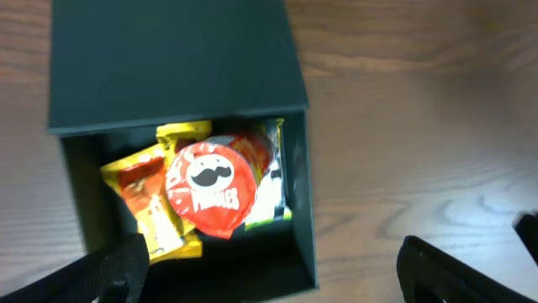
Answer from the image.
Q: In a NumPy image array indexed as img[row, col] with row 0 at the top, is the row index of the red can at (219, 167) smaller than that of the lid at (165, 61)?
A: No
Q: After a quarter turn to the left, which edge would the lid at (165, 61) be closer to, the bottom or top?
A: Bottom
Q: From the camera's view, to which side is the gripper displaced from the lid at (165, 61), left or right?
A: Right
